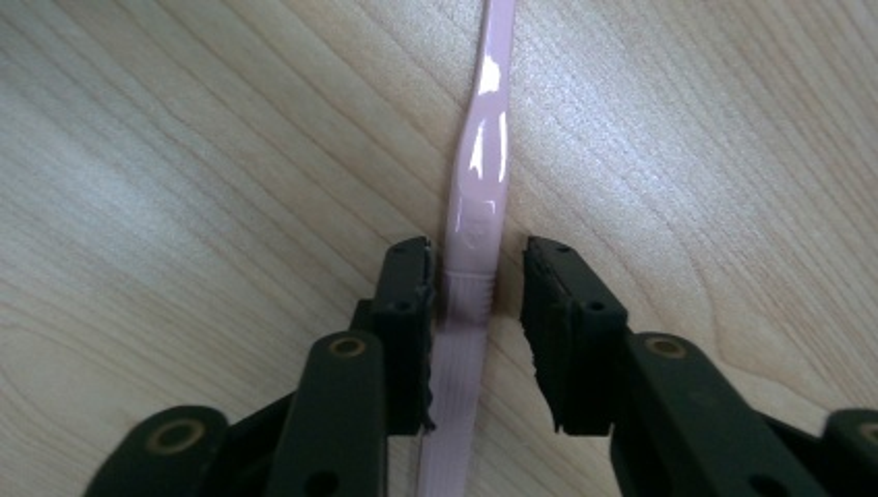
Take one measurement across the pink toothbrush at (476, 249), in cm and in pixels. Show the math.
True size ≈ 1.2 cm
Endpoints: (444, 246), (500, 252)
Apparent size = sqrt((500 - 444)^2 + (252 - 246)^2) = 56 px
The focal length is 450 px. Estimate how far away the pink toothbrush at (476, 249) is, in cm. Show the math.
Distance = focal length * true size / apparent size = 450 * 1.2 / 56 = 9.6 cm
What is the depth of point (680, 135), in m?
0.10
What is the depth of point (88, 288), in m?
0.11
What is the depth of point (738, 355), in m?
0.12
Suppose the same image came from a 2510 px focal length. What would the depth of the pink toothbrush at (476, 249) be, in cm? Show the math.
Distance = focal length * true size / apparent size = 2510 * 1.2 / 56 = 53.8 cm
